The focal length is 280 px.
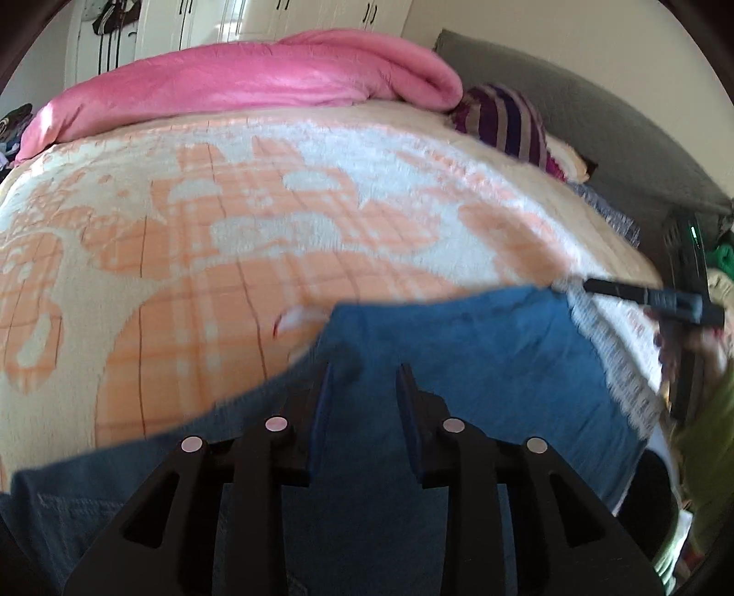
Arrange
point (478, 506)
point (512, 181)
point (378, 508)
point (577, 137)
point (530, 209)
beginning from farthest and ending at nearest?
1. point (577, 137)
2. point (512, 181)
3. point (530, 209)
4. point (378, 508)
5. point (478, 506)

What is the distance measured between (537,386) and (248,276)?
0.720ft

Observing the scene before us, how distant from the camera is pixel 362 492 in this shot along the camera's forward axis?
0.107 meters

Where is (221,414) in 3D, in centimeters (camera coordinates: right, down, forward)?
(-7.0, 5.5, 11.7)

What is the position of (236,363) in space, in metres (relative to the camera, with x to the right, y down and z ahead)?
(-0.071, 0.034, 0.143)

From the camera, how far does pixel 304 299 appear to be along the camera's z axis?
0.185m

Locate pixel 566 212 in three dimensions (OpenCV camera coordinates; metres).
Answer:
(0.497, -0.218, 0.536)

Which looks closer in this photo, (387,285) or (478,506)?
(478,506)

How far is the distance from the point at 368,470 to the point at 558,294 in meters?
0.248

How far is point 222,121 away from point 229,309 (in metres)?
0.454

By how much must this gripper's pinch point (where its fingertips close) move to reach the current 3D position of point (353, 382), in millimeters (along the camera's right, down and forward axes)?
(-5, 7, 11)

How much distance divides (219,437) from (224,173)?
0.908 ft

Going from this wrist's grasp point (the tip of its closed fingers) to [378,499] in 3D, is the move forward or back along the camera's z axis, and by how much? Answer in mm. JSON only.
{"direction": "back", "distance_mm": 24}

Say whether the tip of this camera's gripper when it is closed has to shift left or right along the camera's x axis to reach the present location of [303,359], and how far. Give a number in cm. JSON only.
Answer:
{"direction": "left", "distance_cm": 3.3}

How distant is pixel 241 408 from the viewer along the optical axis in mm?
121

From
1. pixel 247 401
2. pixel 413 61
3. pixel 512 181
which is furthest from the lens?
pixel 413 61

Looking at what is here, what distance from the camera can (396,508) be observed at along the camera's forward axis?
105mm

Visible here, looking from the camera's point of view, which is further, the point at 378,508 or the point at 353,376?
the point at 353,376

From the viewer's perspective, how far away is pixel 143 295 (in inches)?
5.85

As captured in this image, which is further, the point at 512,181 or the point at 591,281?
the point at 512,181

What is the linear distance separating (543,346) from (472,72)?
186.2 cm

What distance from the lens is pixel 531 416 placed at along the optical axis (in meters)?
0.151

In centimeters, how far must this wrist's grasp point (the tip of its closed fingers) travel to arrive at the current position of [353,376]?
1.5

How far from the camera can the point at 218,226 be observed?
0.684 ft

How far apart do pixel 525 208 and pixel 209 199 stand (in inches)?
17.89

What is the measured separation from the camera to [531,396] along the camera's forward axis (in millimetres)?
161

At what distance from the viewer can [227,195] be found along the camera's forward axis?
24.0cm
